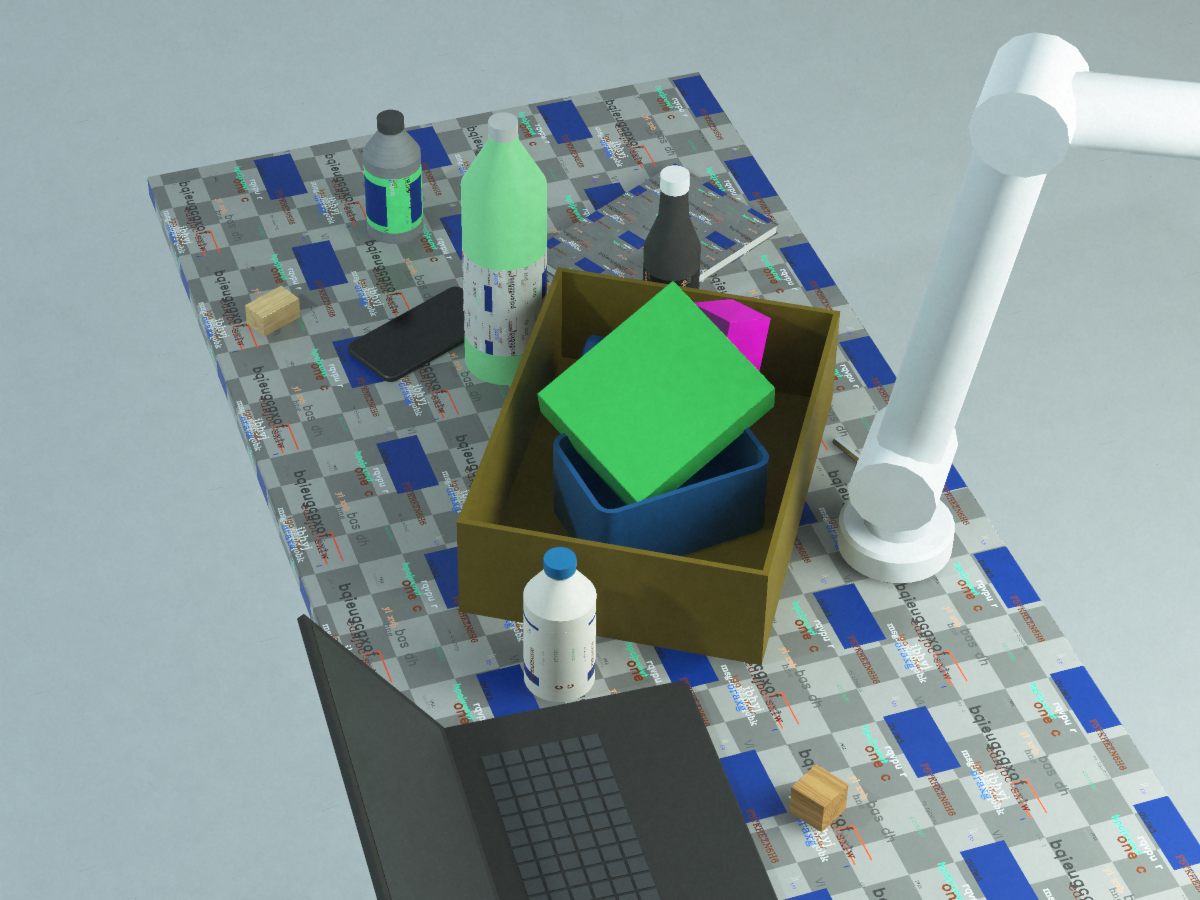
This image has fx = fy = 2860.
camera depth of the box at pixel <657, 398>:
281 centimeters
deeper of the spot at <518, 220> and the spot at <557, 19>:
The spot at <557, 19>
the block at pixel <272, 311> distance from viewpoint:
308 centimeters
